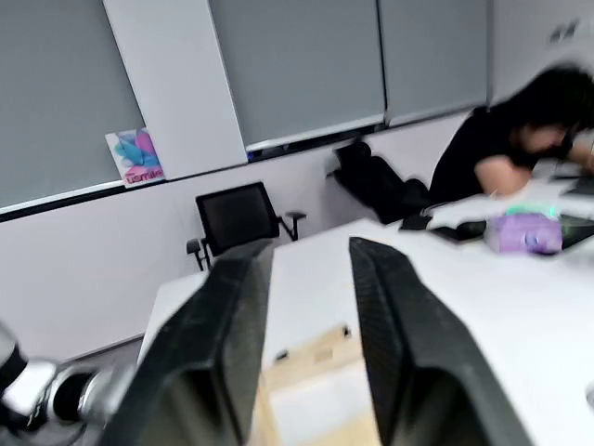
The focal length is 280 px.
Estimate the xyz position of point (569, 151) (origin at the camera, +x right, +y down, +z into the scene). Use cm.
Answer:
(99.2, -31.2, 103.0)

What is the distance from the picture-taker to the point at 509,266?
1.854 feet

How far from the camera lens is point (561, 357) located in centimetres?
35.6

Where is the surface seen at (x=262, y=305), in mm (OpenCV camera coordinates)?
(-11, 19, 79)

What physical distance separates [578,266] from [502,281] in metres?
0.142

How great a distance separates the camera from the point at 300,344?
0.472 meters

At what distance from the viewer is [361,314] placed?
0.081 meters

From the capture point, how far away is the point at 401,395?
0.199ft

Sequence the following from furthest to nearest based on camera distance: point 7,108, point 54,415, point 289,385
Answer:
point 7,108 → point 289,385 → point 54,415

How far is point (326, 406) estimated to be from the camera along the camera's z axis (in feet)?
1.187

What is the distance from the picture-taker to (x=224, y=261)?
75 millimetres

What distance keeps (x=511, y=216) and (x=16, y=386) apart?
32.91 inches

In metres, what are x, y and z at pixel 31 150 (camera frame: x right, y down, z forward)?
(-1.312, -0.418, 1.354)

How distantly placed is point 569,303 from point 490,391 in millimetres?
554

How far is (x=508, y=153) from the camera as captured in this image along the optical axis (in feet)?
3.226

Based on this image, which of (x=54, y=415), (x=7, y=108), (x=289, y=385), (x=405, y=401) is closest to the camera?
(x=405, y=401)

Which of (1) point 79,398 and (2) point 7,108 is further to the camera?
(2) point 7,108

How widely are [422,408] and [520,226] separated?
70.0 centimetres

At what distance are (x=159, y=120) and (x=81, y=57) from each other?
16.66 inches

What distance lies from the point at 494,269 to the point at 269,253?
61.9 cm

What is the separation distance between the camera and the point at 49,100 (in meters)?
1.322

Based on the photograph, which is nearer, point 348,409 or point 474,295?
point 348,409

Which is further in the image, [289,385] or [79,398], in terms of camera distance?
[289,385]
